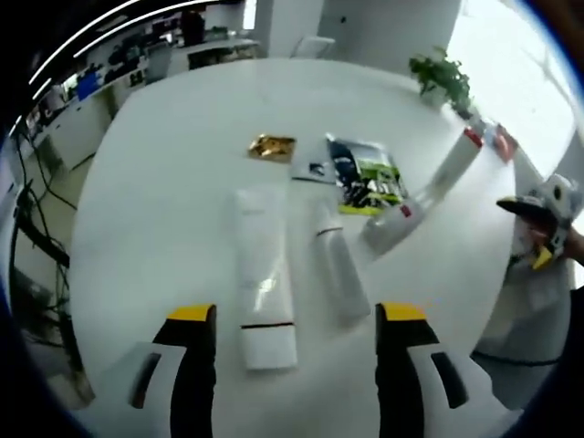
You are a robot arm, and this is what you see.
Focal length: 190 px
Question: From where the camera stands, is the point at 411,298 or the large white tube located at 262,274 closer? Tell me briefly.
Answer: The large white tube located at 262,274.

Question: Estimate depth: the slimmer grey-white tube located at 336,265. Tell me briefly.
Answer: 16.0 cm, roughly.

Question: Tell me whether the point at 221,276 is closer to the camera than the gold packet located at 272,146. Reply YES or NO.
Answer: YES

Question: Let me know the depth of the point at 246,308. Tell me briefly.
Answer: Looks like 13.1 cm.

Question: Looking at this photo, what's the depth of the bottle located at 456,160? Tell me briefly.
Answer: Roughly 21.4 cm.

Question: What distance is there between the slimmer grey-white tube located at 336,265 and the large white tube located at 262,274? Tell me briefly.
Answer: Looks like 6.2 cm.

